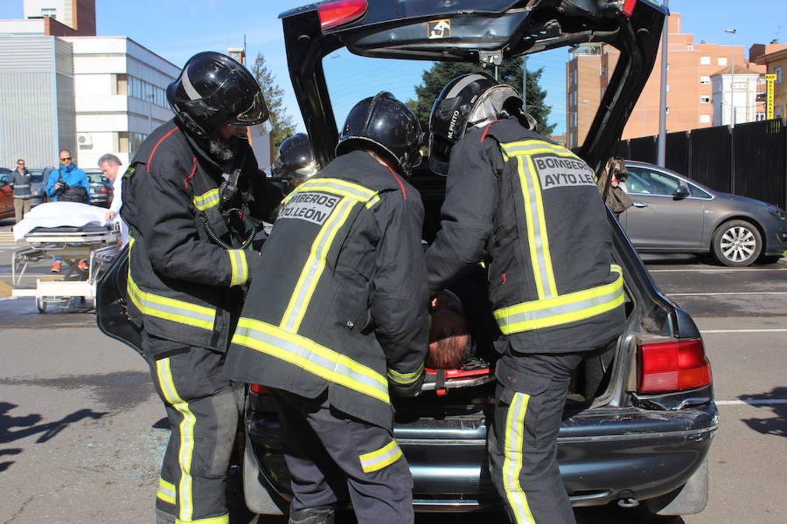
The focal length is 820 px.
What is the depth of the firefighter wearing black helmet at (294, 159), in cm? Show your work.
Opposite edges: (272, 175), (312, 147)
True size ≈ 28.7 cm
Size in the image = √((312 − 272)² + (175 − 147)²) = 49 px
Distance from the camera = focal length × true size ÷ size in the image = 820 × 28.7 ÷ 49 = 480.3 cm
